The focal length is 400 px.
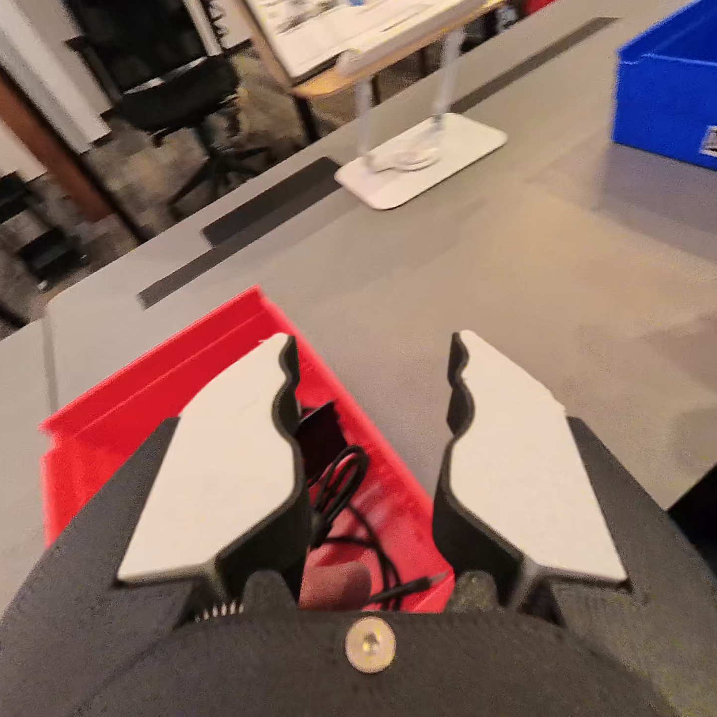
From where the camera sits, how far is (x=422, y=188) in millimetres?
564

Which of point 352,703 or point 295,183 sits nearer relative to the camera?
point 352,703

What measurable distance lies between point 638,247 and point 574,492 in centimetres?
43.7

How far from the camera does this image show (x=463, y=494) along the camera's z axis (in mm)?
71

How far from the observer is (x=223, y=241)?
637mm

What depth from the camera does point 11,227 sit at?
9.463 ft

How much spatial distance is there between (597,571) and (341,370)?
1.190ft

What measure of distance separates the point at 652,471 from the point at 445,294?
25.1 cm

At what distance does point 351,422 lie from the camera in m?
0.279

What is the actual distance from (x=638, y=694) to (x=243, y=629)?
0.153ft

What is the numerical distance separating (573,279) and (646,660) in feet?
1.363

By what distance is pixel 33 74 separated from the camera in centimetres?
300.6

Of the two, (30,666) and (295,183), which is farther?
(295,183)

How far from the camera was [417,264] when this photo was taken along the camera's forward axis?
480 mm

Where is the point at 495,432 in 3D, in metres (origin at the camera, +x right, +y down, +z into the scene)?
(0.030, 0.016, 0.084)

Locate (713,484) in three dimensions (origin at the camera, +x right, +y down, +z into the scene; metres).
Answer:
(0.317, 0.113, 0.340)

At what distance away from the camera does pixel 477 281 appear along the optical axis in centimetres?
43.6

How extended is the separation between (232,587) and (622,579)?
61 mm

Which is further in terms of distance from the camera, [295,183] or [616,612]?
[295,183]

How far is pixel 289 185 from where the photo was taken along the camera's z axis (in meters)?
0.686

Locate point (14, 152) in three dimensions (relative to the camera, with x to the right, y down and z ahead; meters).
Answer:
(-2.583, -1.546, 3.153)
